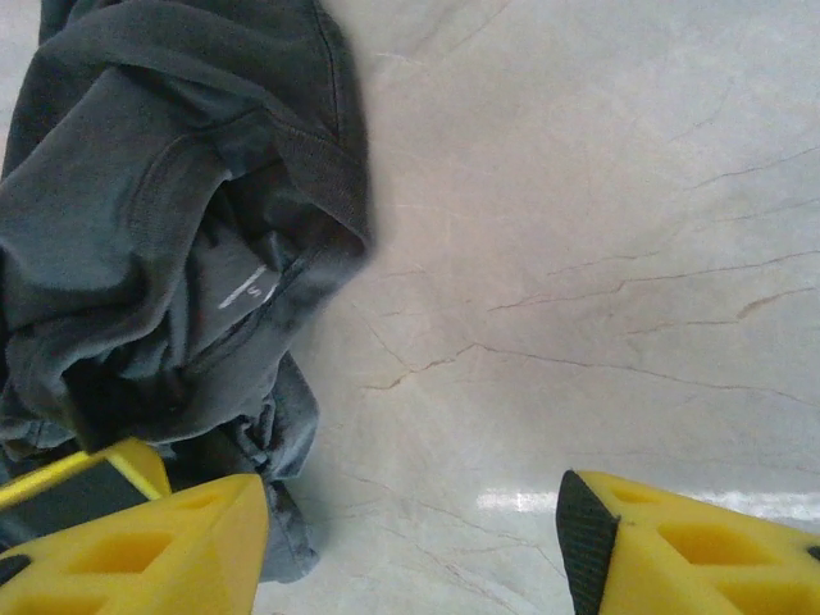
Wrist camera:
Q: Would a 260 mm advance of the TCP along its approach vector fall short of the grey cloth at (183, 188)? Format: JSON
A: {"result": false}
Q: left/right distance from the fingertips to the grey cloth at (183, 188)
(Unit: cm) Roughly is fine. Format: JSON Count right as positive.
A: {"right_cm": -9}
